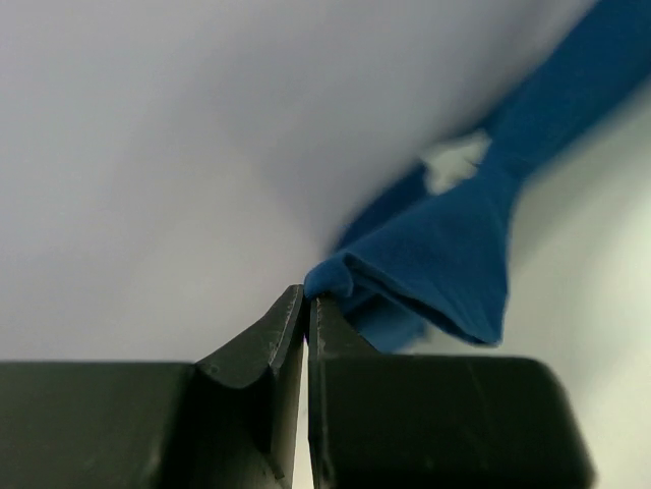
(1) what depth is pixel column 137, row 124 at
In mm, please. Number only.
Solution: 300
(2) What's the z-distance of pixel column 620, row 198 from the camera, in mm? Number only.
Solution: 398
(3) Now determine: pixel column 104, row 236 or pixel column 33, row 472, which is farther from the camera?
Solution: pixel column 104, row 236
